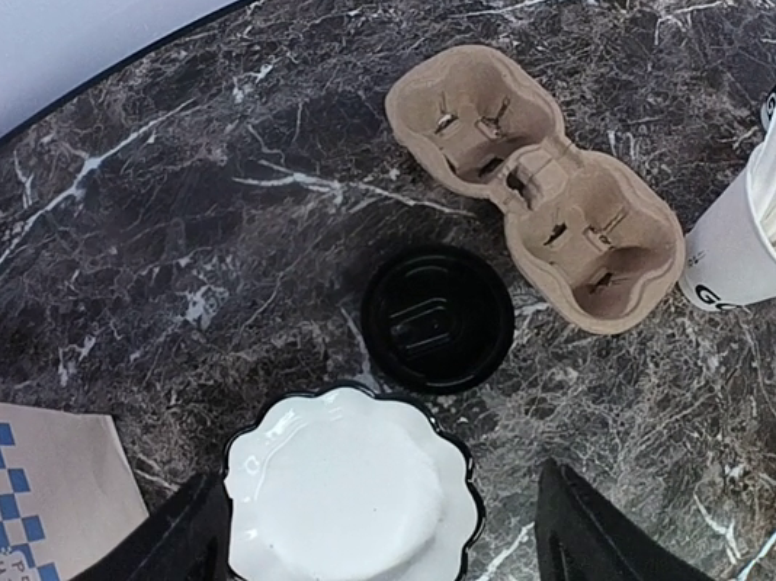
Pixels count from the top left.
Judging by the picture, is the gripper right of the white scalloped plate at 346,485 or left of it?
right
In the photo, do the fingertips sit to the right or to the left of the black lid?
left
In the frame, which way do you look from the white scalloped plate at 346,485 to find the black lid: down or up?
up
